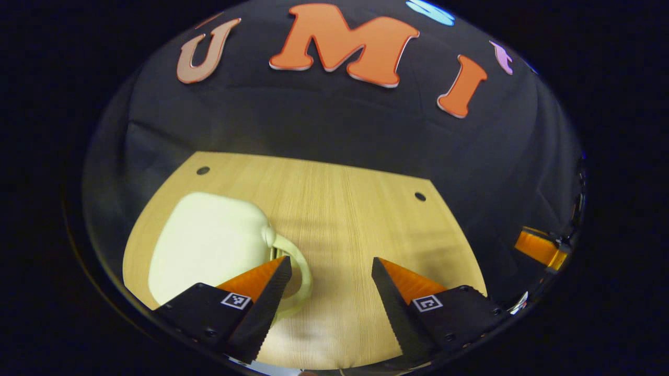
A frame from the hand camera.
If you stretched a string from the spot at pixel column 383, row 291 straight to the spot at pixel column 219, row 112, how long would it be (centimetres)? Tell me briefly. I'd say 67.2 centimetres.
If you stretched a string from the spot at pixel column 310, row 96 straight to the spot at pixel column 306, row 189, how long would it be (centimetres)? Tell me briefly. I'd say 35.6 centimetres.
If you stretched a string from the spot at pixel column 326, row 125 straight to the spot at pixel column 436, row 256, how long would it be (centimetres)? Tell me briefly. I'd say 60.8 centimetres.
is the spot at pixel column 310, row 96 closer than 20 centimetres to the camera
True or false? False.
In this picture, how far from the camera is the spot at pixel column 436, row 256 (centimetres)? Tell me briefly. Depth: 43.3 centimetres.
